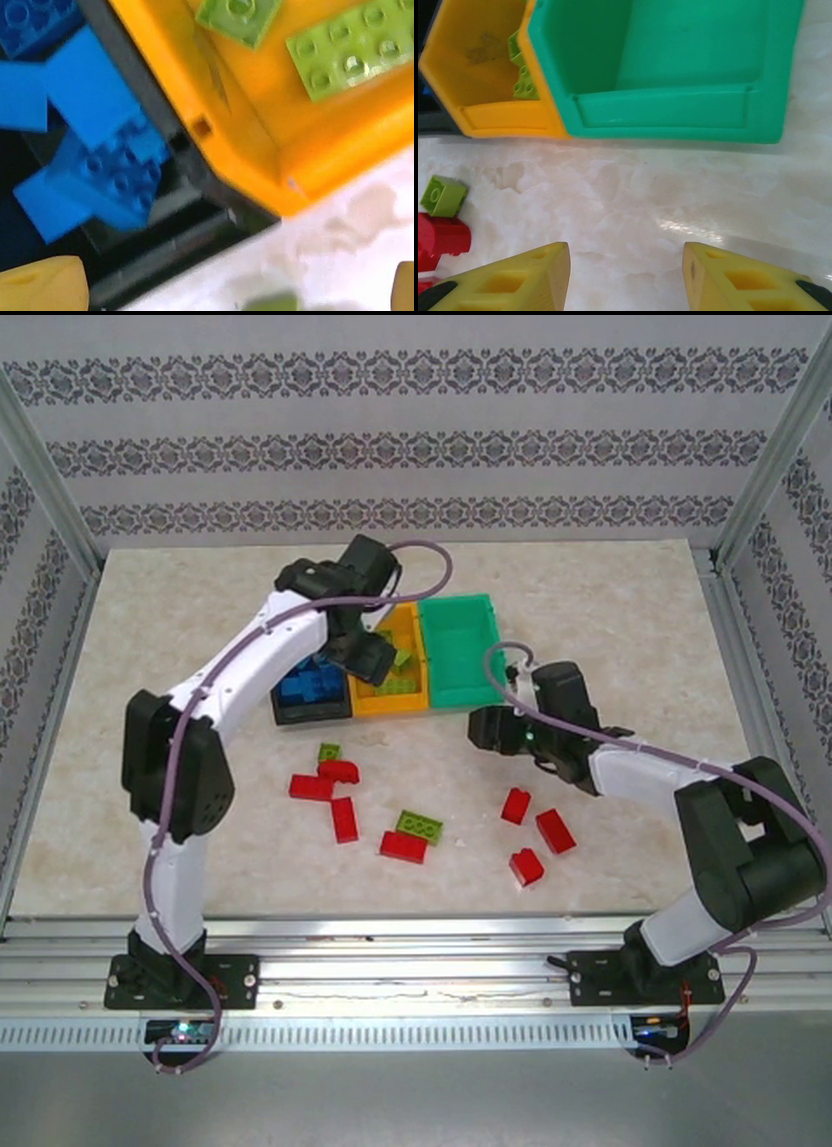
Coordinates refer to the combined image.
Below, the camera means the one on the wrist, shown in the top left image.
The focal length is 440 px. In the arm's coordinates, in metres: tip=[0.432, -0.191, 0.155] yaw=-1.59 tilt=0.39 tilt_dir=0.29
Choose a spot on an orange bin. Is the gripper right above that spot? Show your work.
Orange bin: pixel (388, 129)
Spot straight below the gripper: (263, 193)
Gap right in the picture ≈ 0.050 m
Gap up in the picture ≈ 0.024 m
Picture right, in the arm's axes = (cos(yaw), sin(yaw)) = (cos(-1.59), sin(-1.59)) = (-0.019, -1.000)
Picture up, in the arm's axes = (-sin(yaw), cos(yaw)) = (1.000, -0.019)
Move = gap right * picture right + gap up * picture up = 0.050 * (-0.019, -1.000) + 0.024 * (1.000, -0.019) = (0.023, -0.050) m
Target = tip + move = (0.432, -0.191) + (0.023, -0.050) = (0.455, -0.241) m
Distance to move = sqrt(0.023^2 + (-0.050)^2) = 0.055 m
Lined up (within 0.02 m)? 0.055 >= 0.02, so no
